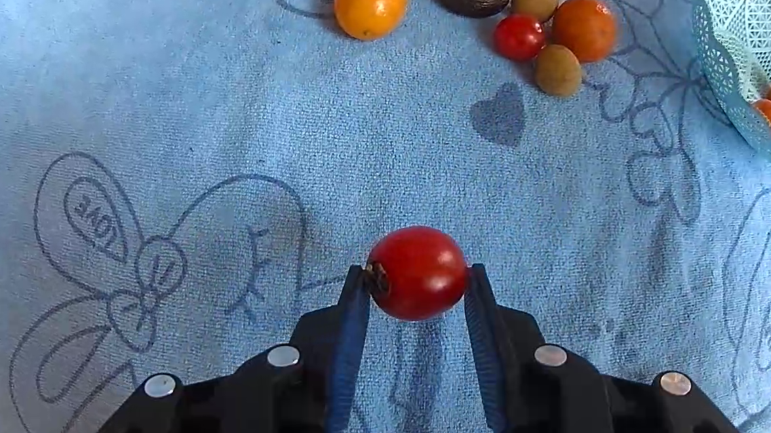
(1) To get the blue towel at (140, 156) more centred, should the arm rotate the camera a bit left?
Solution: yes
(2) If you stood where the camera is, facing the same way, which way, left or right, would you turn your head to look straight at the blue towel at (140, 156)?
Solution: left
